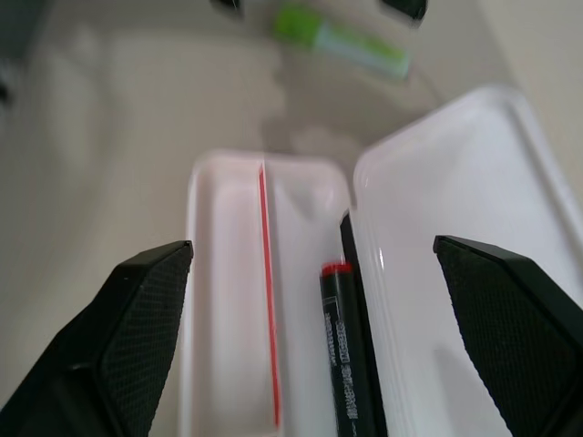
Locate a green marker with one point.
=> (342,37)
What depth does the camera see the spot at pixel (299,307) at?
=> 20.0 centimeters
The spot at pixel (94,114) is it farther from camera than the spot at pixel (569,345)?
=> yep
